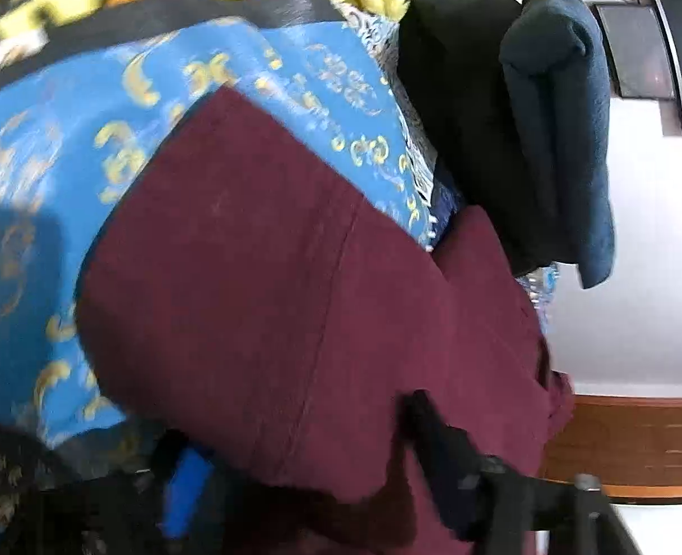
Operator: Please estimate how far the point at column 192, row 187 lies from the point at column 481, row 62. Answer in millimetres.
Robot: It's about 211 mm.
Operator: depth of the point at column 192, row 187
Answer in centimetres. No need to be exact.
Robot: The camera is 7 cm from the point at column 192, row 187.
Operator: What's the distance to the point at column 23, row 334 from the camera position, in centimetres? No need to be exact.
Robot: Roughly 5 cm.
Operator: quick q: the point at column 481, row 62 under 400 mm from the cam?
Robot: Yep.
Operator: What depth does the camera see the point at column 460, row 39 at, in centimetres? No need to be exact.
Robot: That's 18 cm.
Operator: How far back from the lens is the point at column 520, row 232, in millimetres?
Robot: It's 266 mm away.
